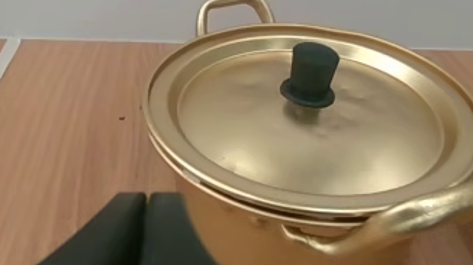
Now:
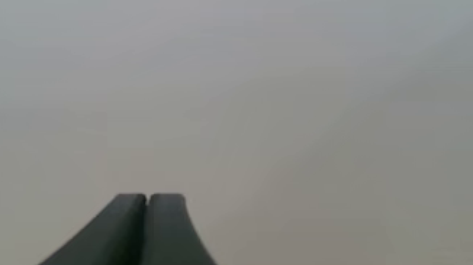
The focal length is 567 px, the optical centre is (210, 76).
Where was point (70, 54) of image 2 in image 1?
out of view
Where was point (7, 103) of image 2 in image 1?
out of view
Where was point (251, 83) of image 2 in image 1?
out of view
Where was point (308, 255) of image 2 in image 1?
out of view
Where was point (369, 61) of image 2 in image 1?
out of view
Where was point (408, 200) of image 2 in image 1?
out of view
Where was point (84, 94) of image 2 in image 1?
out of view
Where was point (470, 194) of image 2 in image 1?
out of view
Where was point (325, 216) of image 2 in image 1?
out of view
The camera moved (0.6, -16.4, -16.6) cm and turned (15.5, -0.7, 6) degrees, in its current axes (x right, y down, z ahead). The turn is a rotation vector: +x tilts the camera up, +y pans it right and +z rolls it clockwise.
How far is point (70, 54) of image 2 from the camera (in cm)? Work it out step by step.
Same point in image 1: out of view, so can't triangulate
Depth by eye: about 56.1 cm
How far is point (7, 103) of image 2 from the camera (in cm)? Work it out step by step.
Same point in image 1: out of view, so can't triangulate
Depth by eye: about 57.1 cm
